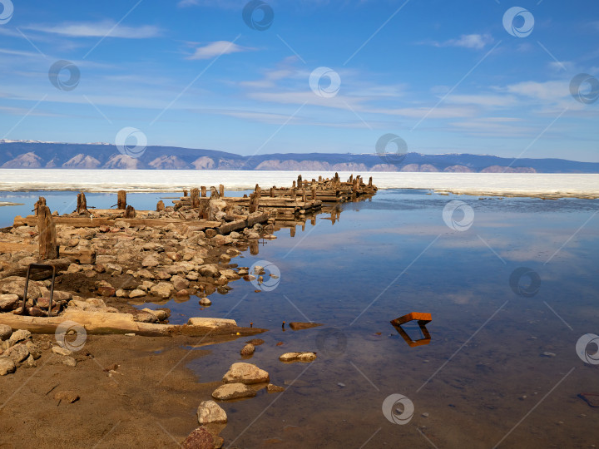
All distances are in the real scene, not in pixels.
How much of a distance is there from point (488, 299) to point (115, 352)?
825cm

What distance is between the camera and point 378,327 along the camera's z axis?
31.7 feet

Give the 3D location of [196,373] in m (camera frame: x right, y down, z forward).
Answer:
(-1.49, 2.17, 7.35)

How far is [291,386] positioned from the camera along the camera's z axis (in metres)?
7.05

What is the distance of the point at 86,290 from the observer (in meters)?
11.4

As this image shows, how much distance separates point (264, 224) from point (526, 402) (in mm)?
21250

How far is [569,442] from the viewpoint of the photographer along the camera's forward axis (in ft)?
18.8

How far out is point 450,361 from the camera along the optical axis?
8.04 meters

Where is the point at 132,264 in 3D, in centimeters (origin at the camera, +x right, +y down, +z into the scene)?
(-453, 110, 1378)

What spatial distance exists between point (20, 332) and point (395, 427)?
569 cm

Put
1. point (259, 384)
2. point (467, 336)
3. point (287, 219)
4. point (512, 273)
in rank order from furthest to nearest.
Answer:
point (287, 219), point (512, 273), point (467, 336), point (259, 384)

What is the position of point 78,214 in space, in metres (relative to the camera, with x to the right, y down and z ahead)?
(-9.93, -0.47, 22.87)

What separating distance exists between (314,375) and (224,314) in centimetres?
344

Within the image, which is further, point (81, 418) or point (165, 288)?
point (165, 288)

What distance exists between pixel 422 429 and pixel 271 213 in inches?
1027

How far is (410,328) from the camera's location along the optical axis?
960cm

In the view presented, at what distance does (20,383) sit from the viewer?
656 centimetres

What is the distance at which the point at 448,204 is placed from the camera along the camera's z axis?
151ft

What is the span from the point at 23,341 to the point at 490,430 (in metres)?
6.73

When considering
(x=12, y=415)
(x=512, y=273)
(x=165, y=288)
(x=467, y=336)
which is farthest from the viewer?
(x=512, y=273)

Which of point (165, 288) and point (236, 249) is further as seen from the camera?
point (236, 249)

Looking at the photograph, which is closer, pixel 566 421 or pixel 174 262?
pixel 566 421

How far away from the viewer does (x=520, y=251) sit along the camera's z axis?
1846 cm
